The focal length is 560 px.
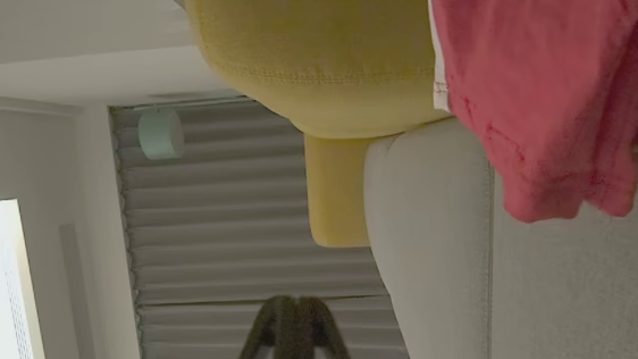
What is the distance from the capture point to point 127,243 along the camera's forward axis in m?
3.906

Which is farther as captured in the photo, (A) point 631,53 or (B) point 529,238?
(B) point 529,238

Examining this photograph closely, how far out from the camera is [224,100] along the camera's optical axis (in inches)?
150.44

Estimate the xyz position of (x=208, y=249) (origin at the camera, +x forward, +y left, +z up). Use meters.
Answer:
(3.915, 0.783, -0.493)

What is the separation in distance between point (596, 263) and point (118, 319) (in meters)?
4.059

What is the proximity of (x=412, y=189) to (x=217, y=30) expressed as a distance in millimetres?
441

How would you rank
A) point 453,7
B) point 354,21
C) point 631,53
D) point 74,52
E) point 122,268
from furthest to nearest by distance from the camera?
point 122,268
point 74,52
point 354,21
point 453,7
point 631,53

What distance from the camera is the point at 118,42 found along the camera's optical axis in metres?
1.915

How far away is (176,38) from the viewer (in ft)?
6.235

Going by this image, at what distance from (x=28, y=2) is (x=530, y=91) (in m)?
2.074

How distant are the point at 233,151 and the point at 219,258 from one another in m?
0.755

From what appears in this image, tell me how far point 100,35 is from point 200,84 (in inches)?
45.10

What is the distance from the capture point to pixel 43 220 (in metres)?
3.551

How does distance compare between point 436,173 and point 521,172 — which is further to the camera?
point 436,173

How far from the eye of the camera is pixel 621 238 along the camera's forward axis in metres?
0.245

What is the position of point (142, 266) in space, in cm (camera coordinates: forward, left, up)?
(393.3, 126.9, -62.1)

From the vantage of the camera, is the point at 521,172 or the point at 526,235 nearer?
the point at 521,172

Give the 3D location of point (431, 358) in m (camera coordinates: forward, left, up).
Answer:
(0.849, -0.176, -0.277)

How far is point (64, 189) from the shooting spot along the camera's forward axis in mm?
3798

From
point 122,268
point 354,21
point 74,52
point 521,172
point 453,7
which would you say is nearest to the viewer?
point 521,172

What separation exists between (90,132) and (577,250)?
389.1 cm

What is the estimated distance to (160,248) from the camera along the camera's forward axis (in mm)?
3922

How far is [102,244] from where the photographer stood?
3.840 metres
